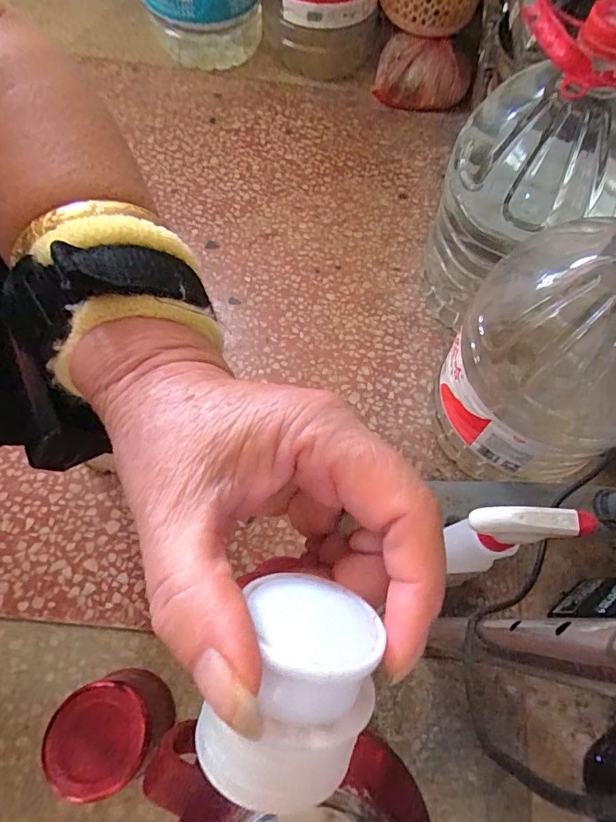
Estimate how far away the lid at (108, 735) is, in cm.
48.2
